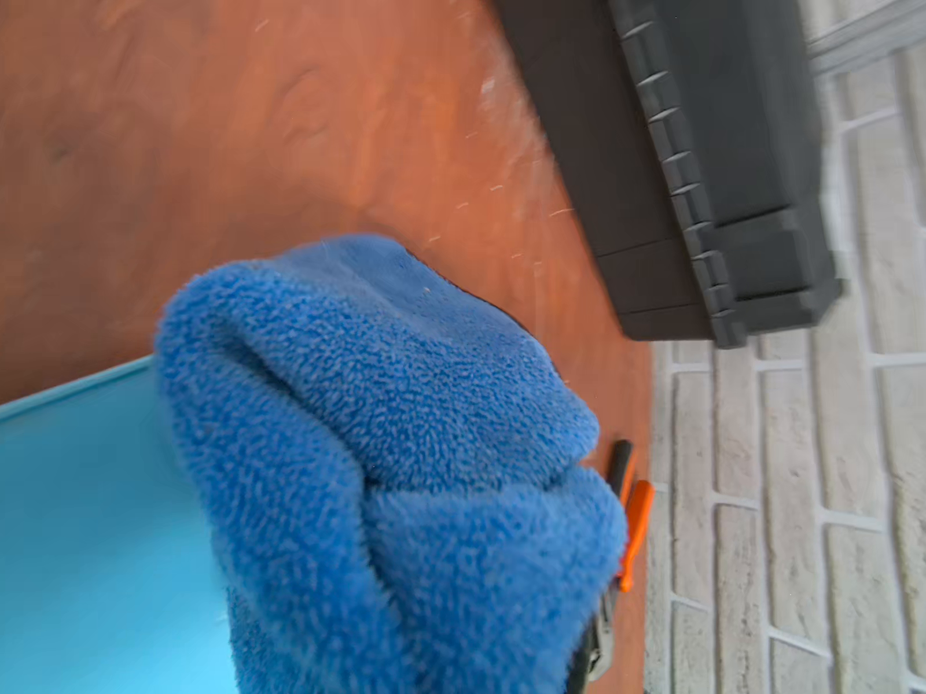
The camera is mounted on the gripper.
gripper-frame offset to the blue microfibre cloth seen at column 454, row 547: 1 mm left; 38 mm up; 24 mm back.
